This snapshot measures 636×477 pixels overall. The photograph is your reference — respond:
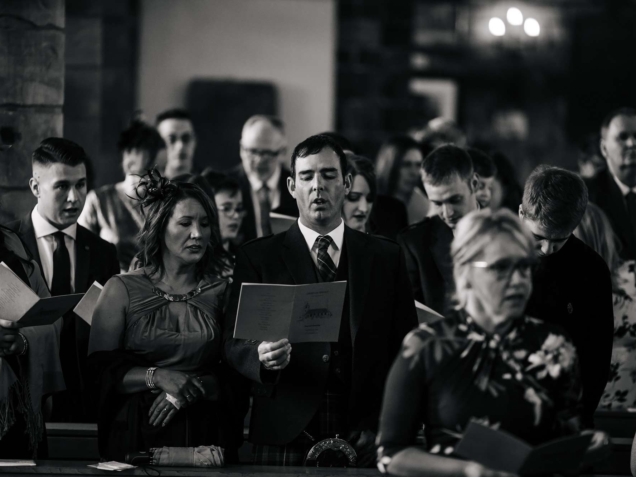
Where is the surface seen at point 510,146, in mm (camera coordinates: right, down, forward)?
(2060, -979, 19884)

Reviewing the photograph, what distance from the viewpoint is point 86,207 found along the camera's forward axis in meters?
10.2

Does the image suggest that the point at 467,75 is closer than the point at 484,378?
No

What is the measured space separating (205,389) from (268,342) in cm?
64

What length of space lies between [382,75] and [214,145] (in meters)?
2.26

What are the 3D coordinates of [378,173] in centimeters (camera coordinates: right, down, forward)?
(35, -38, 1084)

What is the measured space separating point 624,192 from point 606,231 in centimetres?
132

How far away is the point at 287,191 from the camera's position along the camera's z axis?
411 inches

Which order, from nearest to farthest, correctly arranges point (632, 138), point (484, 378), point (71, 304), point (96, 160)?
point (484, 378)
point (71, 304)
point (632, 138)
point (96, 160)

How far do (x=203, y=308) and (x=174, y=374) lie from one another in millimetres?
346

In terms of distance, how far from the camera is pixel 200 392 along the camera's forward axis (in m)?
6.37

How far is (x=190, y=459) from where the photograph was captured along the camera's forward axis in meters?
6.19

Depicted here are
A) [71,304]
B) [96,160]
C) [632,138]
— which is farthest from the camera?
[96,160]

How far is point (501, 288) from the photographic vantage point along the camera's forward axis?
4.40 m

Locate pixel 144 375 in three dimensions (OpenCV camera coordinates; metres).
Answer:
(-0.59, 0.47, 6.37)

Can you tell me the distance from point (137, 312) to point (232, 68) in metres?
12.0

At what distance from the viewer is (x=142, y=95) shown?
58.8ft

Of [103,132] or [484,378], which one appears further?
[103,132]

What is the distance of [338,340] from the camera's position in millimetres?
6320

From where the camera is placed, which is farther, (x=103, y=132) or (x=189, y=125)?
(x=103, y=132)

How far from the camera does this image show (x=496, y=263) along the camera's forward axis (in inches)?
172

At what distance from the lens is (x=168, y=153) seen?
11.7m

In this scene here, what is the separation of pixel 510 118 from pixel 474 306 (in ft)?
51.3
